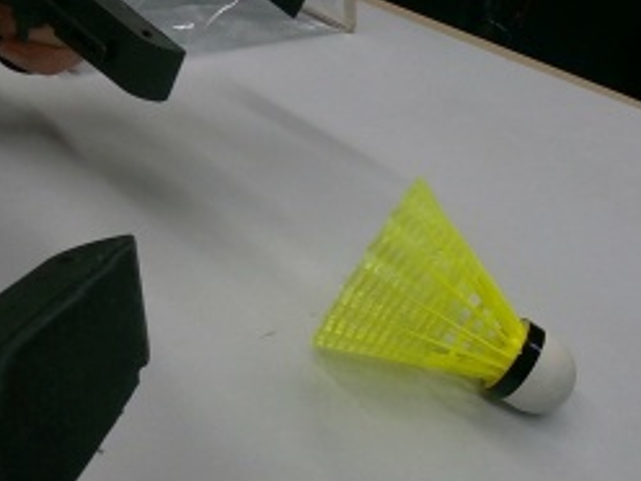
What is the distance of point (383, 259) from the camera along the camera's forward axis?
0.17 m

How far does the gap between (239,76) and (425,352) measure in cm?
26.4

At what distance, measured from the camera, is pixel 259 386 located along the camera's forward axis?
183 mm

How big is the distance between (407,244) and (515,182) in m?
0.17

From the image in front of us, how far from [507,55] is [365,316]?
1.334 feet

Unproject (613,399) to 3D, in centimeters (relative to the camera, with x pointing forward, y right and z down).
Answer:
(19.2, 10.4, 5.6)

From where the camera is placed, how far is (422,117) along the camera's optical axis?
0.36m

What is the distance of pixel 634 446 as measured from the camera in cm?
17.7

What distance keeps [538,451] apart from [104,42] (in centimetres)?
18.9

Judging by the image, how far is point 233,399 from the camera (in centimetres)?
17.8

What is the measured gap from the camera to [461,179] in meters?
0.30

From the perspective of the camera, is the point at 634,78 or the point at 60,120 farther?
the point at 634,78

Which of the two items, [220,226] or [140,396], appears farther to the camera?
[220,226]

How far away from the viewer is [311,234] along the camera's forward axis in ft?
0.82

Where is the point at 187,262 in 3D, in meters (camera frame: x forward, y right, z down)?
(0.226, -0.052, 0.008)

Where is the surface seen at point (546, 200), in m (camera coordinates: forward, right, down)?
(0.295, 0.123, -0.022)

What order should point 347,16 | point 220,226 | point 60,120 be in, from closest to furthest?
point 220,226 < point 60,120 < point 347,16

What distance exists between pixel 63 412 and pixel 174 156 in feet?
0.77

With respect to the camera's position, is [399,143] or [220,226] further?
[399,143]

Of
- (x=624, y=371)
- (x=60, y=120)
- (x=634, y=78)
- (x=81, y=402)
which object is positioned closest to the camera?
(x=81, y=402)

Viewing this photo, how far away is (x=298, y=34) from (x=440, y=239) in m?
0.34

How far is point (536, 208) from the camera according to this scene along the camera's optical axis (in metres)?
0.29

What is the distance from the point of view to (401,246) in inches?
6.59
